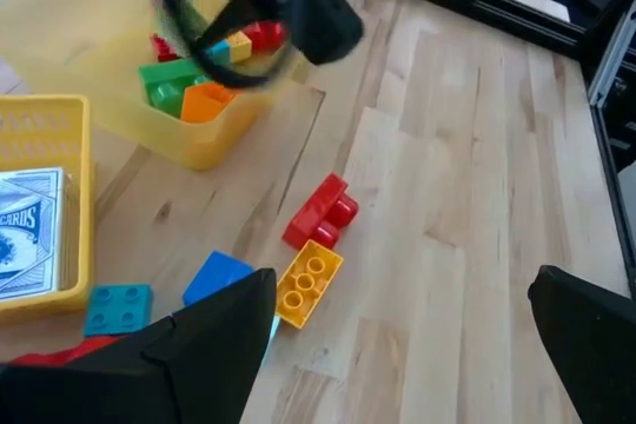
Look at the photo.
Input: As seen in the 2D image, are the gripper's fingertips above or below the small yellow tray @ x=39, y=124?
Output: In the 2D image, the gripper's fingertips are below the small yellow tray @ x=39, y=124.
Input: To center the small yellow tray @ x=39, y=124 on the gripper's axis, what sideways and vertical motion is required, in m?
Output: It's 0.246 metres left and 0.025 metres up in the gripper's frame.
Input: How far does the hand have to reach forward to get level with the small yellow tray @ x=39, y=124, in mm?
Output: Something like 178 millimetres.
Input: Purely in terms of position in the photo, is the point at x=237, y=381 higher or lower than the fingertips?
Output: The point at x=237, y=381 is lower in the photo.
